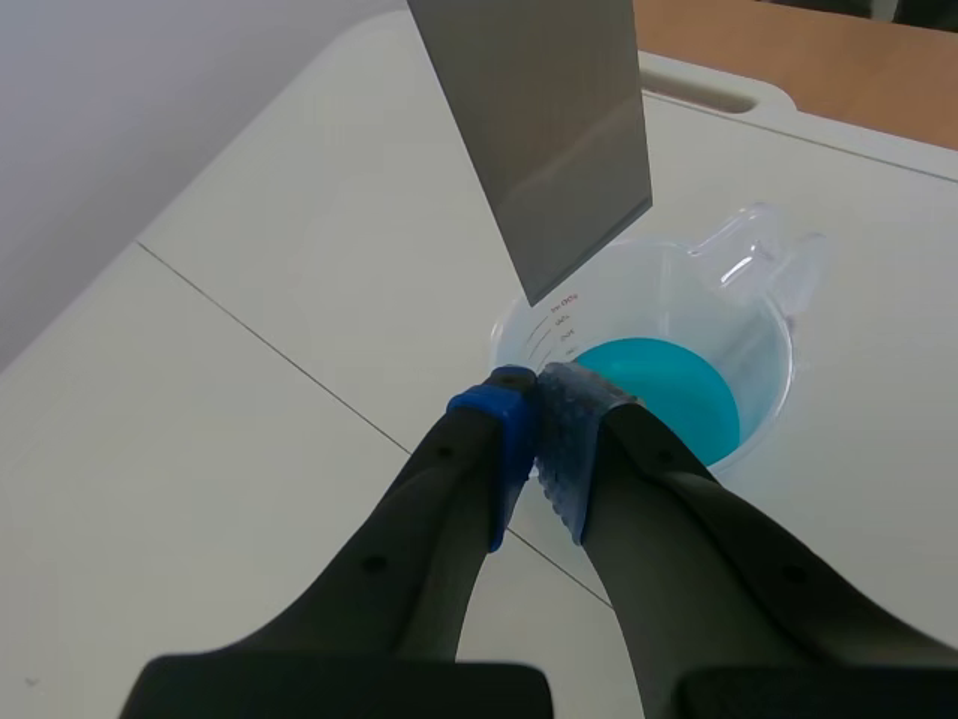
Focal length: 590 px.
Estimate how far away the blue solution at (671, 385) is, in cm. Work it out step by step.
Real size ≈ 6.6 cm
Edge pixels: (614, 340), (740, 439)
Size in pixels = √((740 - 614)² + (439 - 340)²) = 160 px
Distance = focal length × real size / size in pixels = 590 × 6.6 / 160 = 24.3 cm
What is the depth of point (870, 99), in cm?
58.3
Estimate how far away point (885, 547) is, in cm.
22.1
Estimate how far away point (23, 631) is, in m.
0.310
